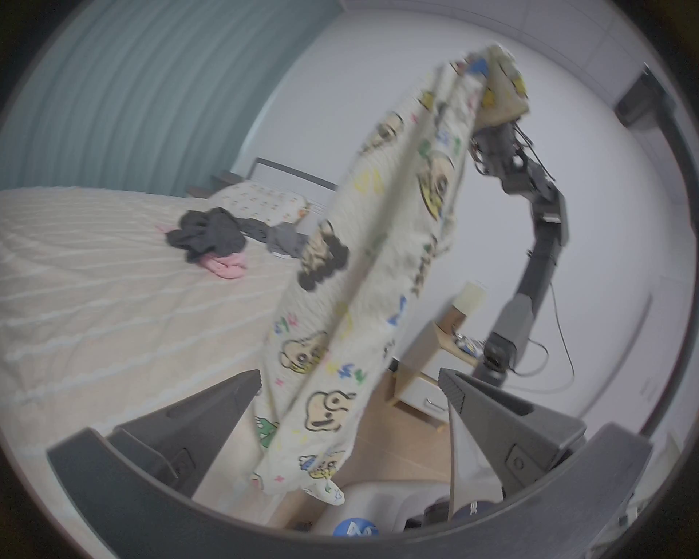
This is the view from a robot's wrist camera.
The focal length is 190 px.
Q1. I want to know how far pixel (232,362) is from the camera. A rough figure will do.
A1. The camera is 28 cm from pixel (232,362).

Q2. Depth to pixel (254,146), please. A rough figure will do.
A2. Approximately 134 cm.

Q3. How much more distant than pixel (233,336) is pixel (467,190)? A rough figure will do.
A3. I'd say 60 cm.

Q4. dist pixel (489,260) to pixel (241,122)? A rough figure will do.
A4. Looks like 220 cm.

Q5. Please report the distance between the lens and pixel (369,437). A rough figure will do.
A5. 66 cm from the camera.

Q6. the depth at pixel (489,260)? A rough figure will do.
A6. Maybe 94 cm.

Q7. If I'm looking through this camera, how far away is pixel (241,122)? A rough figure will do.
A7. Maybe 122 cm.

